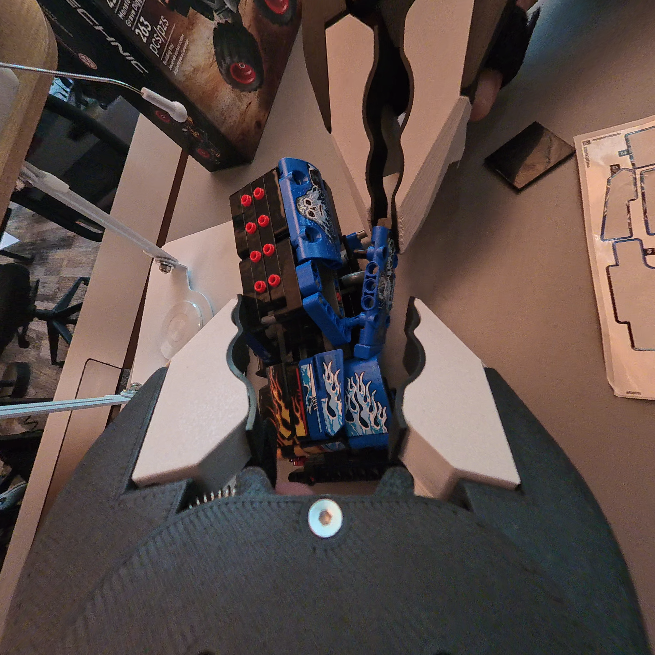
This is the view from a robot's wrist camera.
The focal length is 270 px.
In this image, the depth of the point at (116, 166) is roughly 82.8 centimetres.
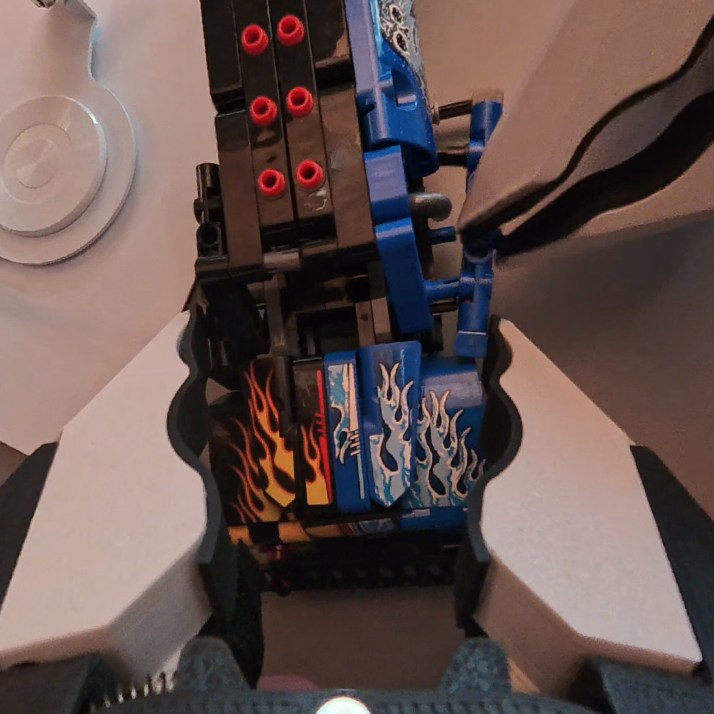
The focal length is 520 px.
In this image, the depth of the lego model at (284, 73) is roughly 11.4 centimetres.
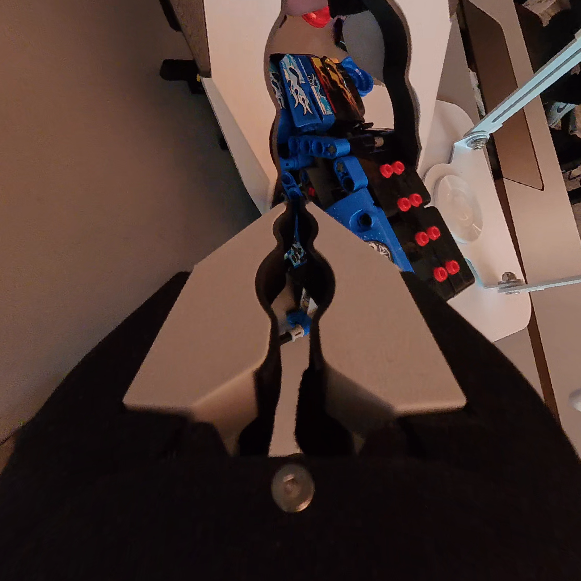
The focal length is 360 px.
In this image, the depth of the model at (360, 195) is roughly 13.6 centimetres.
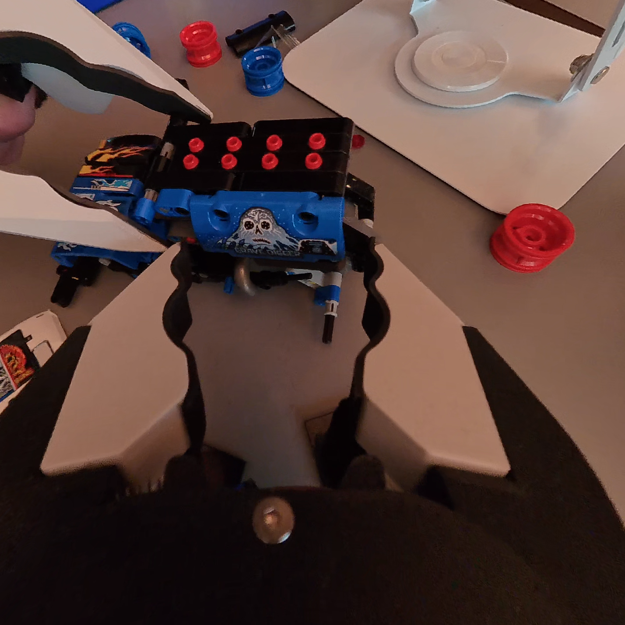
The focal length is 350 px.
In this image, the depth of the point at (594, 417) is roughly 17.5 centimetres.
